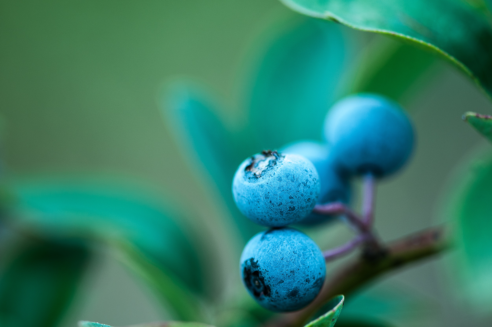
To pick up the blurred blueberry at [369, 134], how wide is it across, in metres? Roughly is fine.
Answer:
0.01 m.
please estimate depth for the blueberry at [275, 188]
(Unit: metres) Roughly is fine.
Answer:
0.07 m.
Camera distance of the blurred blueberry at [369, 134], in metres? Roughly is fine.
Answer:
0.08 m.
